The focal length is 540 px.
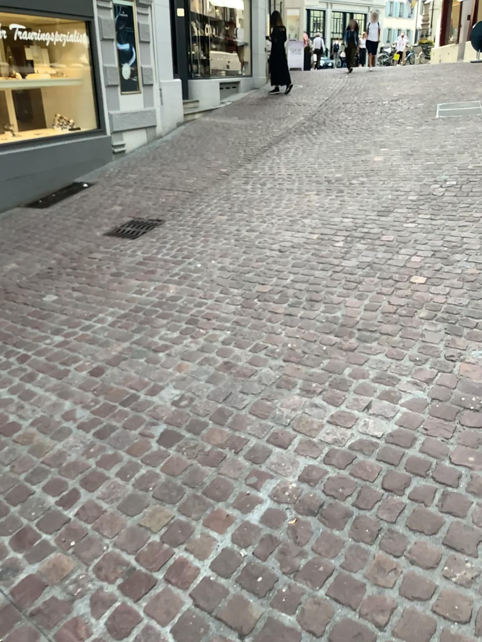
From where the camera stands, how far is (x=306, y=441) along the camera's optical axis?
209 cm

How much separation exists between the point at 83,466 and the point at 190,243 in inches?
103

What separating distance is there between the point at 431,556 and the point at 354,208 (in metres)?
3.52

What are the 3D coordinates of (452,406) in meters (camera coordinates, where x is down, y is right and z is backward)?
(0.38, 0.86, -2.19)

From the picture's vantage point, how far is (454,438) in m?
2.00

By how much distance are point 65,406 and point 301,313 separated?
4.48ft

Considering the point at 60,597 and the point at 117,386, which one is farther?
the point at 117,386

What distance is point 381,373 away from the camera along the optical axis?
8.03 feet

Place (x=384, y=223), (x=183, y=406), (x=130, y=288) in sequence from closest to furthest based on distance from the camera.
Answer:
(x=183, y=406)
(x=130, y=288)
(x=384, y=223)

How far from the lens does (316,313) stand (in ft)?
10.0

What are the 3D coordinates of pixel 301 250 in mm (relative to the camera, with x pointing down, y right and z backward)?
(-465, 451, -3967)

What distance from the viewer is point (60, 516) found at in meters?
1.89

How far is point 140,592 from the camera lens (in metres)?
1.59

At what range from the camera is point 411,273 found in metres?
3.41

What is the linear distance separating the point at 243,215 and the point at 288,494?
335 centimetres

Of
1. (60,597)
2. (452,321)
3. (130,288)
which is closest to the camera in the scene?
(60,597)

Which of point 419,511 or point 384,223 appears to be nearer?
point 419,511

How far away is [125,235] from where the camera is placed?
4.85m

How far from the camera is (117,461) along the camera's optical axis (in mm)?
2102

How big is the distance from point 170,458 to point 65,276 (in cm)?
242

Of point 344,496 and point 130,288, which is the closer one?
point 344,496

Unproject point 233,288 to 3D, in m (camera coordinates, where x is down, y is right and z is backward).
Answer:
(-0.17, -0.04, -3.50)

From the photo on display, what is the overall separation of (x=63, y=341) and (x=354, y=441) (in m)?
1.80
